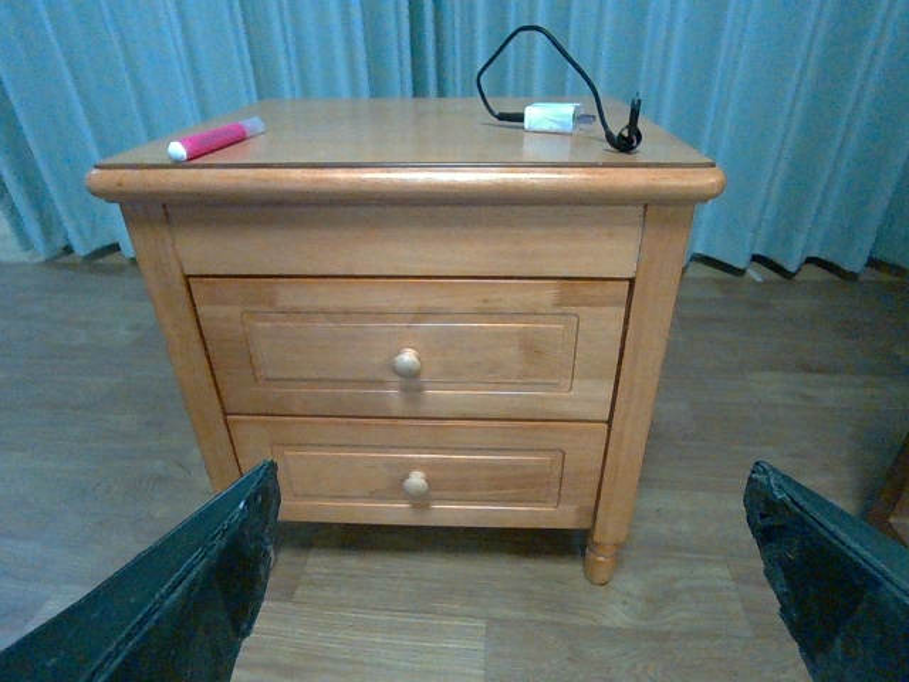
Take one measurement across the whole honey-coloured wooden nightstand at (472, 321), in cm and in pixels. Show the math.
True span ≈ 45.7 cm
Endpoints: (136, 252), (661, 360)
Span in the image = sqrt((661 - 136)^2 + (360 - 252)^2) = 536 px
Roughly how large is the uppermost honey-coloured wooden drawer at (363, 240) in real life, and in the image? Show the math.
True span ≈ 37.5 cm
Endpoints: (175, 240), (638, 242)
Span in the image = sqrt((638 - 175)^2 + (242 - 240)^2) = 463 px
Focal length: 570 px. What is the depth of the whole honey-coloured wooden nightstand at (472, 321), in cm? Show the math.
Distance from the camera = focal length * true span / span in the image = 570 * 45.7 / 536 = 48.6 cm
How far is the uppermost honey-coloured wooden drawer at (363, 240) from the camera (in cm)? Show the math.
Distance from the camera = focal length * true span / span in the image = 570 * 37.5 / 463 = 46.2 cm
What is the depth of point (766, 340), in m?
1.145
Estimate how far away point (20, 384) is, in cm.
105.9
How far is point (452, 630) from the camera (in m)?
0.629
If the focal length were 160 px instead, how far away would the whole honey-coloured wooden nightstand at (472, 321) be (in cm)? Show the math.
Distance from the camera = focal length * true span / span in the image = 160 * 45.7 / 536 = 13.6 cm
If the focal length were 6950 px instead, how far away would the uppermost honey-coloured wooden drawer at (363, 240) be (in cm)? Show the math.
Distance from the camera = focal length * true span / span in the image = 6950 * 37.5 / 463 = 562.9 cm
